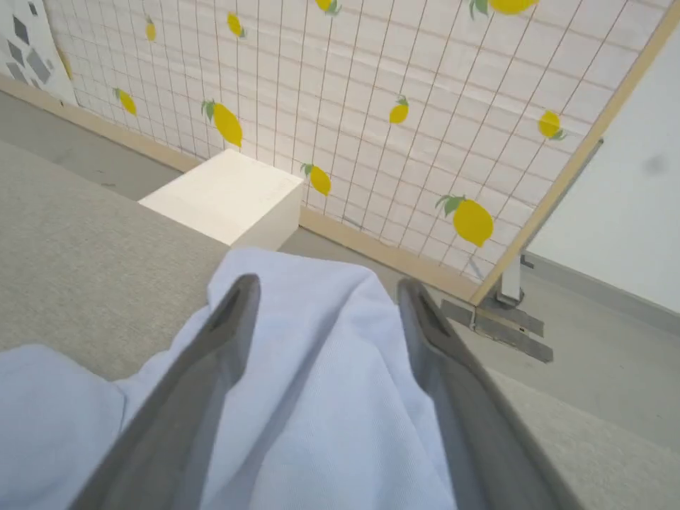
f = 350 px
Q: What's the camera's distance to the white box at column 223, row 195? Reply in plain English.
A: Roughly 0.727 meters.
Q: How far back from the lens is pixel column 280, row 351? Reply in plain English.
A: 0.215 meters or so.
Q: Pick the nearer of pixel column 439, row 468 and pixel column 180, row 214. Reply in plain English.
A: That's pixel column 439, row 468.
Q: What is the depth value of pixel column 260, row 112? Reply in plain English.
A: Close to 0.755 meters.
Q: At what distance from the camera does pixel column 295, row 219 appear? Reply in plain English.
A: Roughly 0.884 meters from the viewpoint.
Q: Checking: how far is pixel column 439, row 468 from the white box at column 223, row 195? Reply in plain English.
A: About 0.664 meters.
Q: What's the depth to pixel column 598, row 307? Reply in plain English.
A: 0.911 meters, roughly.
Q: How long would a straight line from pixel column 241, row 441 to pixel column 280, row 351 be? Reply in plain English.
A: Straight line: 0.054 meters.
